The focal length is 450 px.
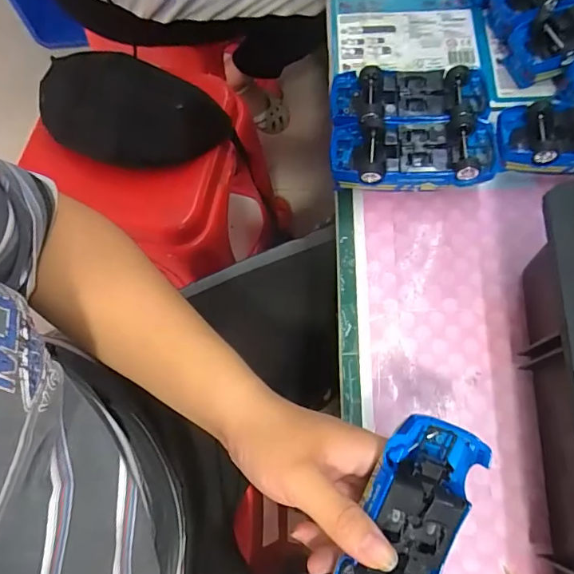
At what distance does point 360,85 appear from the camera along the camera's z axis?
404 mm

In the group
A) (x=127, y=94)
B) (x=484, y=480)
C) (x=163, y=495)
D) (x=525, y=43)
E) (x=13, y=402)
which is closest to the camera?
(x=13, y=402)

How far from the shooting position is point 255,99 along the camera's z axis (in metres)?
1.11

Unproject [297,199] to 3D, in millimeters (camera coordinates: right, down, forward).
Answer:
(32, -261, 1359)

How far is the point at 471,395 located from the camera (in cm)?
33.3

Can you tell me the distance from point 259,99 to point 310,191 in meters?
0.32

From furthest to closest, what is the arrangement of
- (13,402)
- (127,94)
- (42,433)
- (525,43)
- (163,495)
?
(127,94) → (525,43) → (163,495) → (42,433) → (13,402)

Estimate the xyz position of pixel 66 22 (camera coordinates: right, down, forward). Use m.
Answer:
(-0.608, -0.730, 1.276)

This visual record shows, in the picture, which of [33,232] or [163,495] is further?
[163,495]

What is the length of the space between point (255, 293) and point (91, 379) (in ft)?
0.59

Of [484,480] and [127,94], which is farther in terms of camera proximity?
[127,94]

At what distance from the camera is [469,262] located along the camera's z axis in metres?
0.37

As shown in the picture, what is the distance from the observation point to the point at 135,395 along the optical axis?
1.348 feet

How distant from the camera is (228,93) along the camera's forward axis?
0.71 meters

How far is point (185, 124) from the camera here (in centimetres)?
64.7

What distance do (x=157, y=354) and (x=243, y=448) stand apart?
97 mm

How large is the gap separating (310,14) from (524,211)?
68.2cm

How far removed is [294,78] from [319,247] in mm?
1078

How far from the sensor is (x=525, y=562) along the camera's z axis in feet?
0.97

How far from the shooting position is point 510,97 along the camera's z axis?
43.5 cm

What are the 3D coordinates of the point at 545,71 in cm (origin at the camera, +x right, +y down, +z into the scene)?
(24.2, -20.1, 42.1)

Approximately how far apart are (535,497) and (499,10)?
46.4cm

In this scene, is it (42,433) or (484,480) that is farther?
(484,480)
